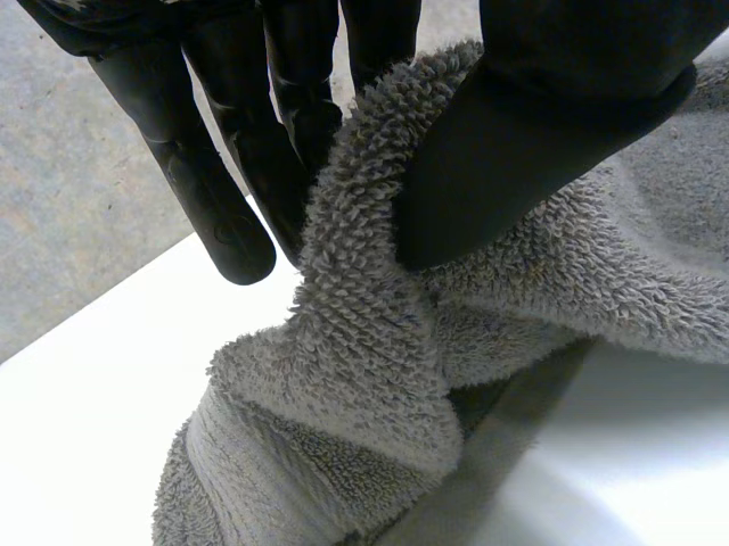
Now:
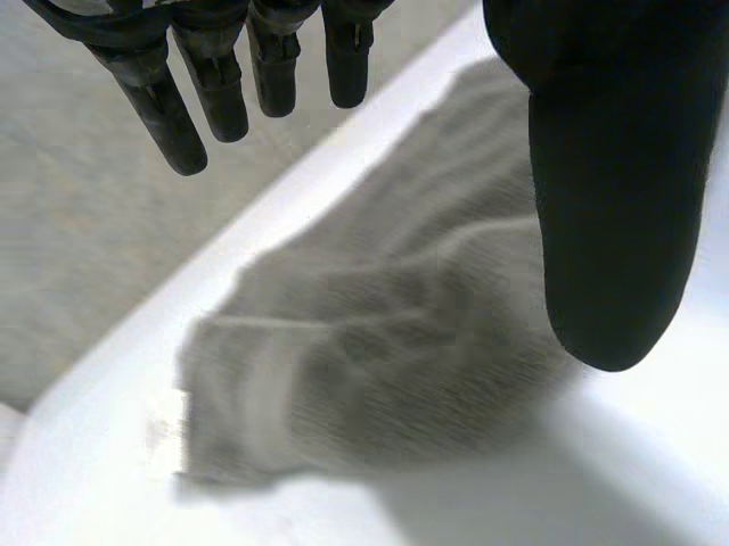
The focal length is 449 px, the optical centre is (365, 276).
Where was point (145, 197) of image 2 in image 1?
[100, 201]
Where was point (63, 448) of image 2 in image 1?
out of view
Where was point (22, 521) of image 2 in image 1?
out of view
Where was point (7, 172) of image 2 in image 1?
out of view
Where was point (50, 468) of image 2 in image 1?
out of view
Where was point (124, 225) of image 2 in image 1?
[74, 227]
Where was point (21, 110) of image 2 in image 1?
out of view
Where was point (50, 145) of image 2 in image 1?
[5, 136]
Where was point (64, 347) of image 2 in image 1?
out of view
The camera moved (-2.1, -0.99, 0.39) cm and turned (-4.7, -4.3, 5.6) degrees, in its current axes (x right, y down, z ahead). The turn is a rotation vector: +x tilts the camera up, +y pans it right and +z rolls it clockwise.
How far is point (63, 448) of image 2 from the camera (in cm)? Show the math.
Same point in image 1: out of view, so can't triangulate
Depth by eye: about 48.1 cm
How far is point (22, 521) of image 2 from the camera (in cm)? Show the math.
Same point in image 1: out of view, so can't triangulate
Depth by eye: about 41.6 cm
